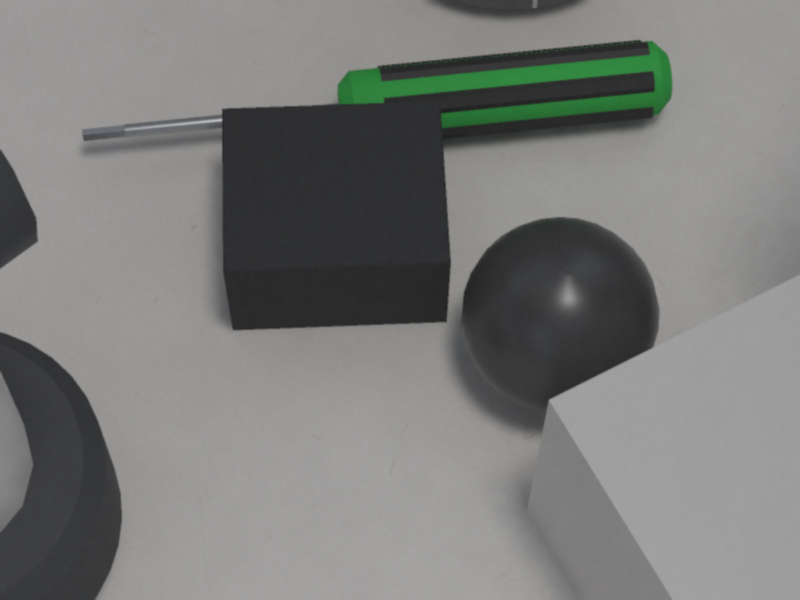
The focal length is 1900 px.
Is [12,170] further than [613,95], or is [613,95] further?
[613,95]

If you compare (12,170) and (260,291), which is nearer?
(12,170)

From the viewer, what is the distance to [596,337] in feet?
1.286

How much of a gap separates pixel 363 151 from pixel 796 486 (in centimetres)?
12.6

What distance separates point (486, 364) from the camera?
0.403m

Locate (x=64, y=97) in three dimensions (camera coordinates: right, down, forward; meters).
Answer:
(-0.081, -0.049, 0.461)

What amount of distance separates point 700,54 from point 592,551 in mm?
147

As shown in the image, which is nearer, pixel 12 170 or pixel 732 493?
pixel 12 170

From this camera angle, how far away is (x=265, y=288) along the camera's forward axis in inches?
16.33

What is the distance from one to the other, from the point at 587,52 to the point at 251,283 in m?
0.099

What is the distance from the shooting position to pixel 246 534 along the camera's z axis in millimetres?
412

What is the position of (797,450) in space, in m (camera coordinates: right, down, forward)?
(0.074, 0.028, 0.354)

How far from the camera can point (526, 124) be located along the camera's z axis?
17.59 inches

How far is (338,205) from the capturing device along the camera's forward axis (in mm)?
413

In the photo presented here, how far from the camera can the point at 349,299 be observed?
42.1cm

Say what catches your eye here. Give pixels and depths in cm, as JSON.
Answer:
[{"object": "ball", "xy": [556, 309], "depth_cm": 39.1}, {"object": "block", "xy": [335, 215], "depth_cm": 41.2}]

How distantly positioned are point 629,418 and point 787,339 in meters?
0.035

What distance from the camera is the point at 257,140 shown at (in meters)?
0.421
